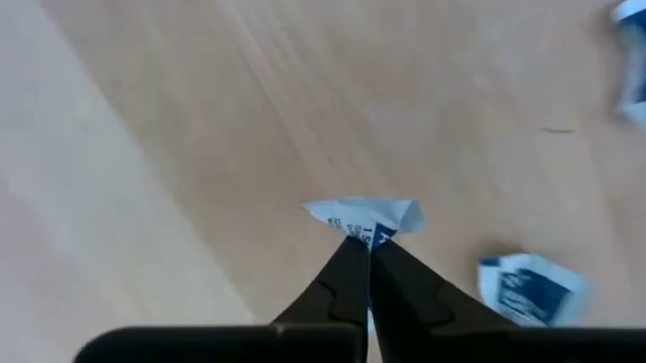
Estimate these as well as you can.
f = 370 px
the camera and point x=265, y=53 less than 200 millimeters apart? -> Yes
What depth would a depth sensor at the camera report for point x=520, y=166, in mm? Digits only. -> 129
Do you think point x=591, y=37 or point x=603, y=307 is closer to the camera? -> point x=591, y=37
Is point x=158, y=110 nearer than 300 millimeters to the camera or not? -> Yes
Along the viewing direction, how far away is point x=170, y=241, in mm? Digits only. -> 134
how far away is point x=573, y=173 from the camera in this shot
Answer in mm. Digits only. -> 130
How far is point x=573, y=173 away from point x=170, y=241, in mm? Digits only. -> 147
